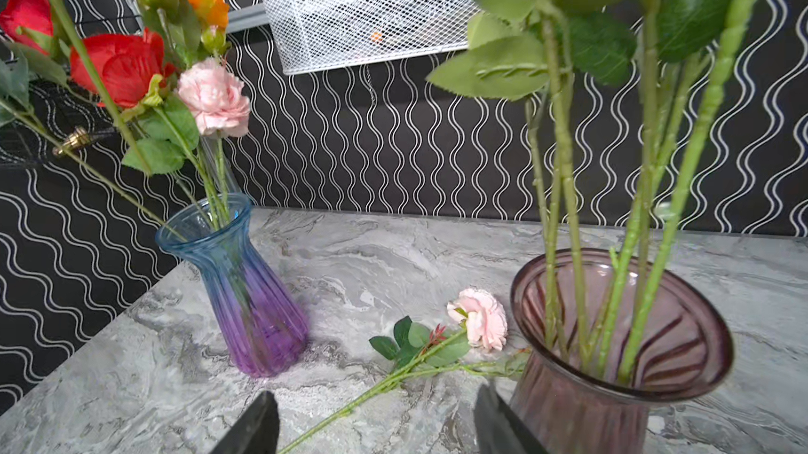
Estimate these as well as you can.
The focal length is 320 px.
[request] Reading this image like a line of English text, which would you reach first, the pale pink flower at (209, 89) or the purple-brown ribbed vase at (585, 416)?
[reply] the pale pink flower
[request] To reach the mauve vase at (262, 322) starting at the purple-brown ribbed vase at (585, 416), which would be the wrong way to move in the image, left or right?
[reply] right
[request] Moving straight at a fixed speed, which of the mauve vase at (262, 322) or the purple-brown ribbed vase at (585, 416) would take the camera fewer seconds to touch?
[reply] the purple-brown ribbed vase
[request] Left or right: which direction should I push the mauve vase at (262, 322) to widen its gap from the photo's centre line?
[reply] left
